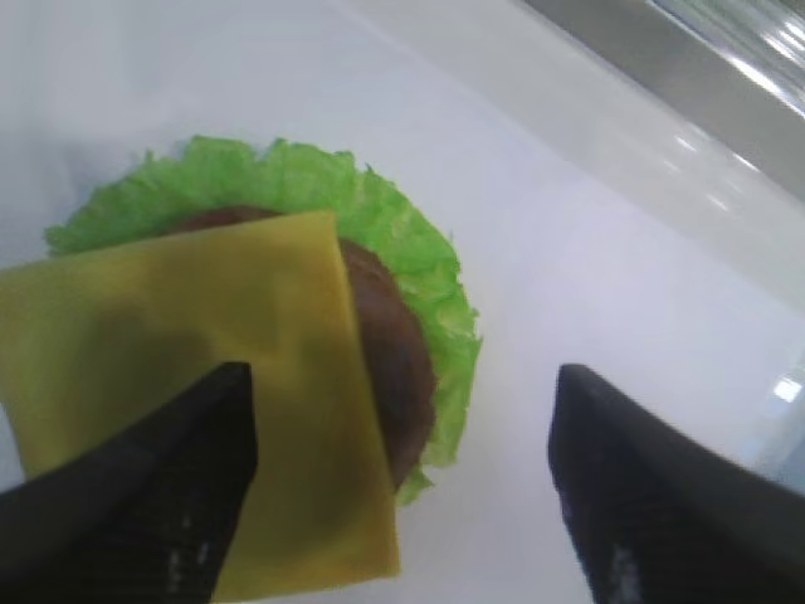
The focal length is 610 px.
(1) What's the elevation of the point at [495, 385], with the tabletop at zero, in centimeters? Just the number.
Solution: 0
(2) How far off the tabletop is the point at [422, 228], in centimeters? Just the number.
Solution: 2
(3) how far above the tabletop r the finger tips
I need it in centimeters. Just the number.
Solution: 7
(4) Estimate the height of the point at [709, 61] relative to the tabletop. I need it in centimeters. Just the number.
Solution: 2
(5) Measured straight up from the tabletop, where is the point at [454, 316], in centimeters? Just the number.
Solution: 2
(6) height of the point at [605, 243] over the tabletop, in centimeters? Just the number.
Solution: 0
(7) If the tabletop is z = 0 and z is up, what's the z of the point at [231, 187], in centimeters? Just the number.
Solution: 2
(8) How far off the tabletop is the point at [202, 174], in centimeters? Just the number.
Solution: 2
